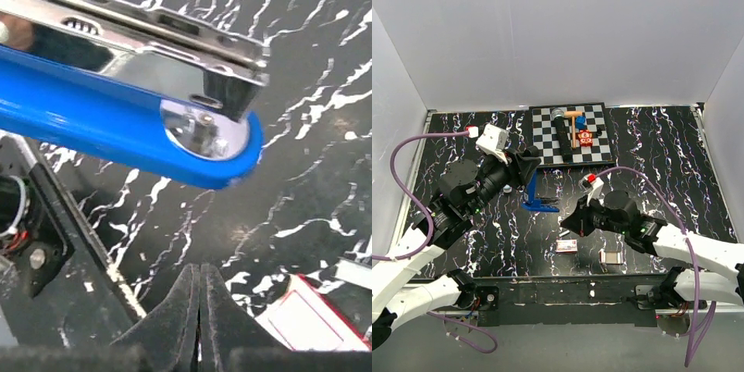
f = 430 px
Give the depth of the point at (57, 170) relative to the camera. Measure in millimeters. Leave out the unit.
442

Which has more distance from the camera: the point at (258, 298) or the thin white strip at pixel (370, 277)?
point at (258, 298)

I'm trying to tell which is farther from the camera, the point at (288, 120) or the point at (116, 268).
point at (116, 268)

Could you estimate how far the point at (65, 44) is from the camera? Measure in millimeters. Leave out the unit.
103

Estimate the true distance between the thin white strip at pixel (370, 277) and the point at (172, 241). Measure in millimeters. Leave out the unit.
150

Need depth of the point at (172, 241) from the camera. Measure in millimeters. Leave out the unit.
331

Now find how far the point at (57, 170) is from the point at (295, 321). Measure in millimeters. Leave out the unit.
293

